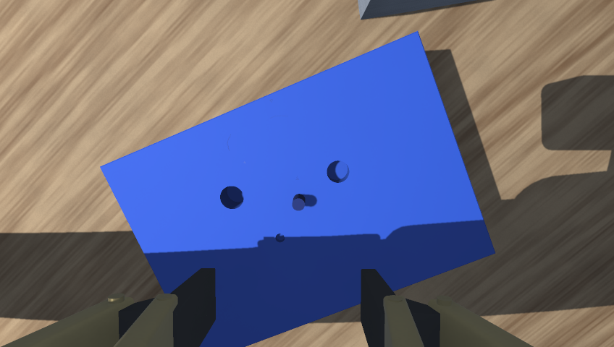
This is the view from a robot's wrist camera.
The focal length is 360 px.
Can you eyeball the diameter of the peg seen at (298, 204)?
Around 0.6 centimeters.
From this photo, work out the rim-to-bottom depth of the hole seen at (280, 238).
Around 0.3 centimeters.
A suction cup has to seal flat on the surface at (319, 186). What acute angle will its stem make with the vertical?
Around 0°.
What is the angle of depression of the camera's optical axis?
Around 81°.
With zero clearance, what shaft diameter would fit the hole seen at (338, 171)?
Around 1.1 centimeters.
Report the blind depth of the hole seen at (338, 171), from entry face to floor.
Around 0.8 centimeters.
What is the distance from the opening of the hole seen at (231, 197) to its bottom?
Around 1.5 centimeters.
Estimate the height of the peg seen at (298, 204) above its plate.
Around 1.0 centimeters.
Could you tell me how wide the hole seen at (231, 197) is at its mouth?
Around 1.2 centimeters.
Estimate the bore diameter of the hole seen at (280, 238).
Around 0.5 centimeters.
